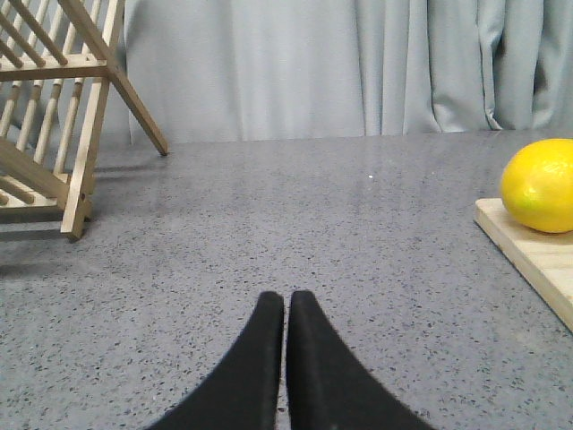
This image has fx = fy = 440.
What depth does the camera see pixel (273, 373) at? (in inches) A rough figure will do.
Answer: 3 inches
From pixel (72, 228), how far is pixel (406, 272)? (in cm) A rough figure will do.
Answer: 28 centimeters
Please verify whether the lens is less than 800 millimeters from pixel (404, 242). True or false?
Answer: true
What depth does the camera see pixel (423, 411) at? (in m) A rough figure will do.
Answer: 0.20 meters
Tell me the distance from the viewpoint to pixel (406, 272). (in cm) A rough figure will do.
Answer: 31 centimeters
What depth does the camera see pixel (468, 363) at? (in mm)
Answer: 230 millimeters
